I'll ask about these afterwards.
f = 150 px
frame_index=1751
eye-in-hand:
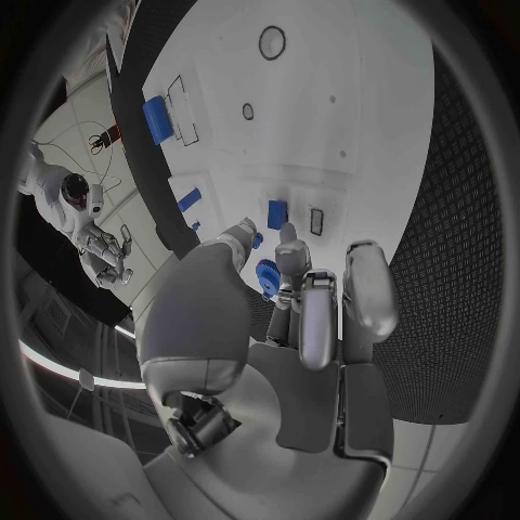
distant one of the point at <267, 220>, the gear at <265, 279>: gear at <265, 279>
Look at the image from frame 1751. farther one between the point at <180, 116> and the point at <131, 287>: point at <131, 287>
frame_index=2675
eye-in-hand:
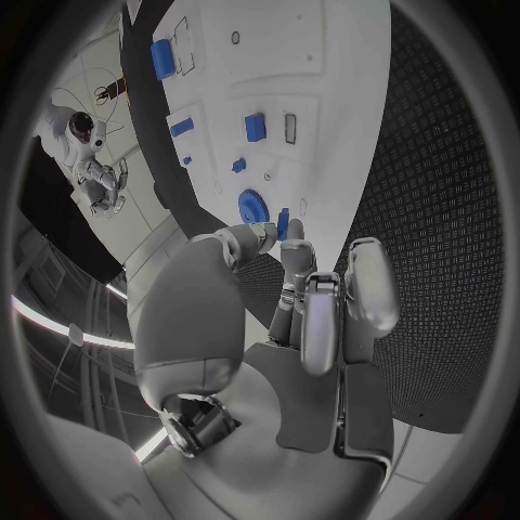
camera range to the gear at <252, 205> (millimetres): 212
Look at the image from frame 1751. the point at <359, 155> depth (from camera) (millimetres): 80
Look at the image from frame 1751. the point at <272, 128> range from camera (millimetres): 101
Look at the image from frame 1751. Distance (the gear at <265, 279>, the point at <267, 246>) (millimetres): 42
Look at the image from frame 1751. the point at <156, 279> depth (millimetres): 1589
